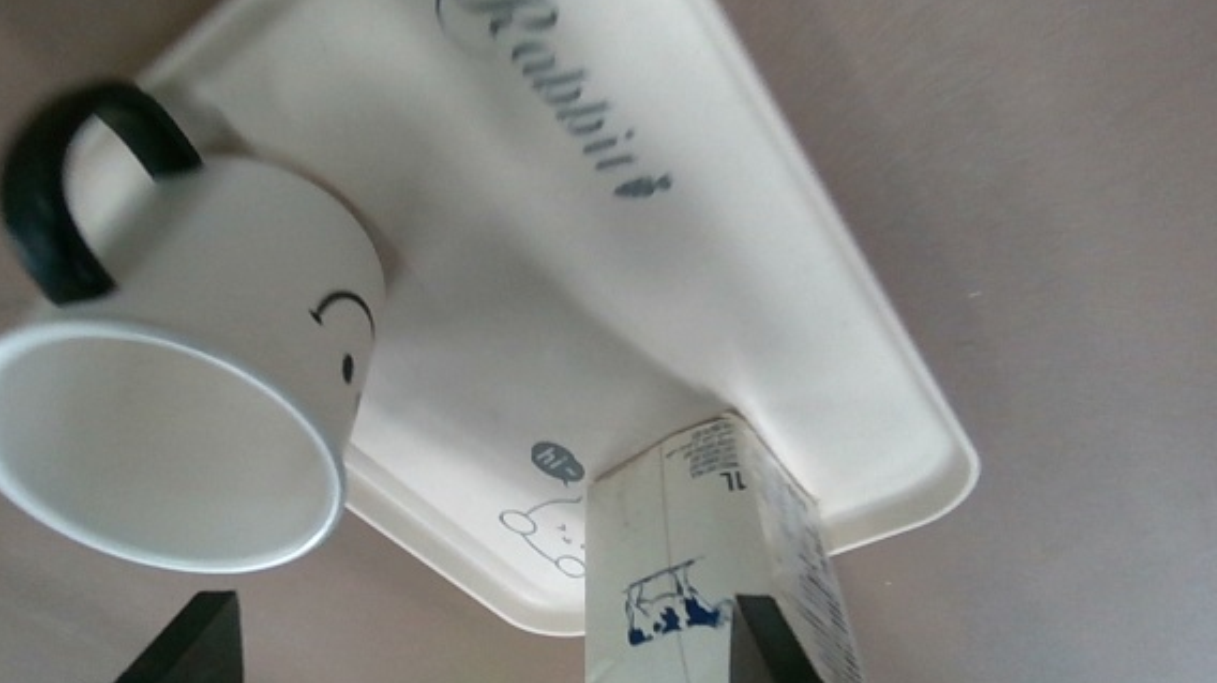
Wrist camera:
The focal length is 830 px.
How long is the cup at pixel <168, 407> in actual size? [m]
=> 0.117 m
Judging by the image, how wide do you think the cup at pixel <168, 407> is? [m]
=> 0.080 m
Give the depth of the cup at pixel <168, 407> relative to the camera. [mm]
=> 257 mm
